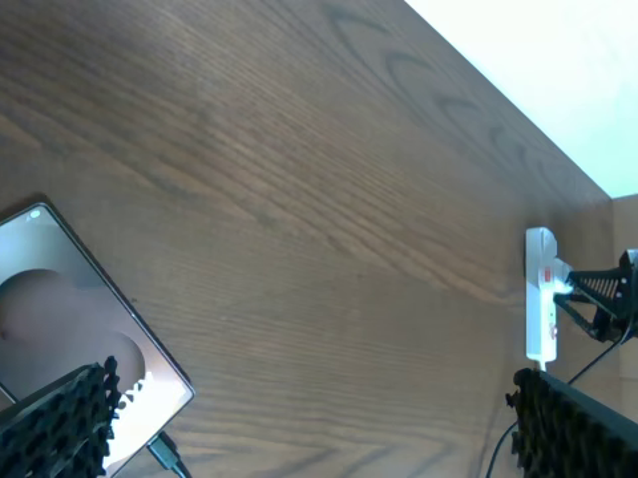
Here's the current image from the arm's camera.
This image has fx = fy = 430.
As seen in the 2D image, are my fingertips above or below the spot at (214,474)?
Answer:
Above.
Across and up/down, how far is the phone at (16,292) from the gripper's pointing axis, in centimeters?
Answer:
Left by 17.6 centimeters, down by 6.3 centimeters.
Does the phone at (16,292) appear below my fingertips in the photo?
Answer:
No.
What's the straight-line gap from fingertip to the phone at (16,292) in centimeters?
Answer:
23.1 centimeters.
